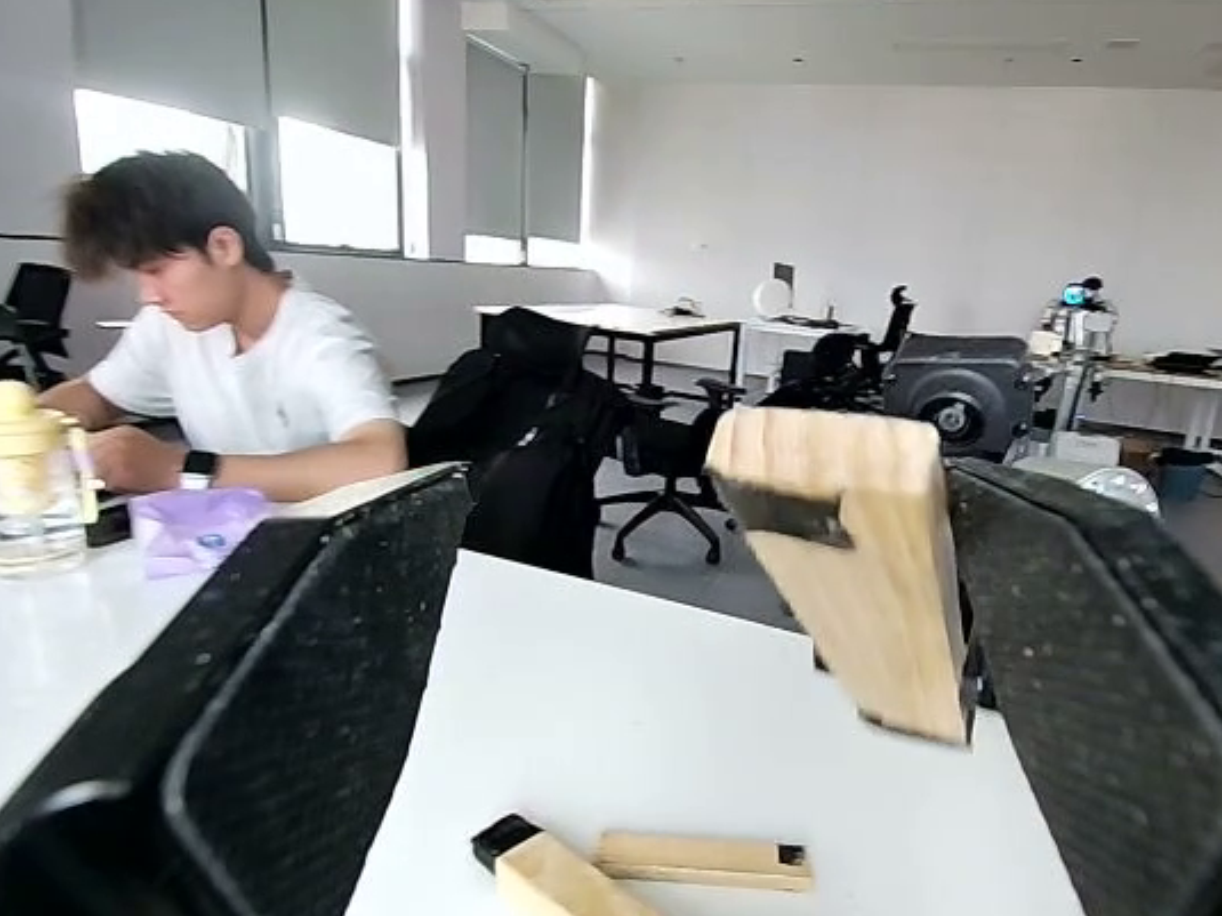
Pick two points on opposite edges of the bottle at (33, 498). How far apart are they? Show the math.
Real span ≈ 18.2 cm
Edge pixels: (10, 382), (49, 572)
Span in the image = √((49 − 10)² + (572 − 382)²) = 194 px
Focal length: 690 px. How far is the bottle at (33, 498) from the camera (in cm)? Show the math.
Distance from the camera = focal length × real span ÷ span in the image = 690 × 18.2 ÷ 194 = 64.7 cm
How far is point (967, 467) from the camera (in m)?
0.09
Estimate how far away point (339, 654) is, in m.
0.06
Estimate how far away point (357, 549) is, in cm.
6.8
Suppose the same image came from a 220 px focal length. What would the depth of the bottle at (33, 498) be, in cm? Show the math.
Distance from the camera = focal length × real span ÷ span in the image = 220 × 18.2 ÷ 194 = 20.6 cm
